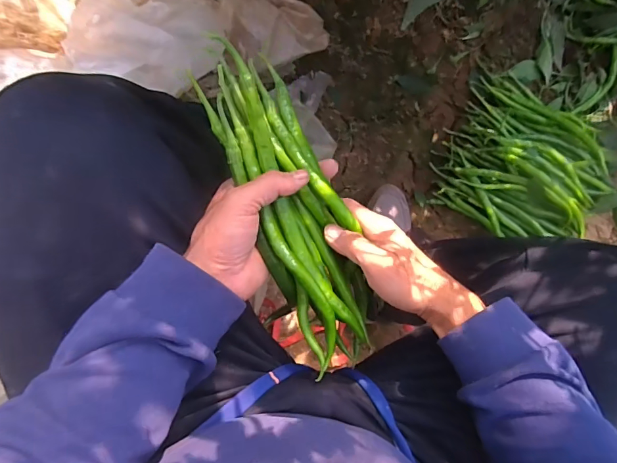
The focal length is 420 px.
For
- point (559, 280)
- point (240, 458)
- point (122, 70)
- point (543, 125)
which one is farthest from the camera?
point (543, 125)

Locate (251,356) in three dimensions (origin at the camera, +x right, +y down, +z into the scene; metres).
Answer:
(-0.055, 0.122, 0.402)

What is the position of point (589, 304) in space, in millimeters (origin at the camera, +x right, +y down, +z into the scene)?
(250, 65, 356)

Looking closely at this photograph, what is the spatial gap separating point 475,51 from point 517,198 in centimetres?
32.3

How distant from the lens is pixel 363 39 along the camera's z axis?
0.851 metres

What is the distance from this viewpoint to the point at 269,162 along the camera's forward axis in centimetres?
35.5

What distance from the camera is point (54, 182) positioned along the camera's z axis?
29.0 cm

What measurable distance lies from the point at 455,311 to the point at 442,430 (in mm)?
134

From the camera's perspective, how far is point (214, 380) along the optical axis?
0.373 meters

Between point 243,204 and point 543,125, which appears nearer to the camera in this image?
point 243,204

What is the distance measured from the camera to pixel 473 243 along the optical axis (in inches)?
40.03

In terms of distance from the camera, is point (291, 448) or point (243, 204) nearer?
point (291, 448)

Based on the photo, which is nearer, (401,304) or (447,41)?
(401,304)

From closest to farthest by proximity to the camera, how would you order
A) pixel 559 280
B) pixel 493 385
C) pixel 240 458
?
pixel 240 458, pixel 493 385, pixel 559 280

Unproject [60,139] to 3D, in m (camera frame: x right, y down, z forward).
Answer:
(-0.167, -0.062, 0.292)

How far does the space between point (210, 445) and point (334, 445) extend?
9.3 centimetres

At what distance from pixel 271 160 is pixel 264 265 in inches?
3.61

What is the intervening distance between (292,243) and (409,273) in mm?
104

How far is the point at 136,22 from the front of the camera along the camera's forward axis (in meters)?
0.522

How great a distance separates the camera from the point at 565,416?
0.301 metres

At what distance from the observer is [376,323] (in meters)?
0.764

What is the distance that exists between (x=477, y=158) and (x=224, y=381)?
632 mm

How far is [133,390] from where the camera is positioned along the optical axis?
11.24 inches
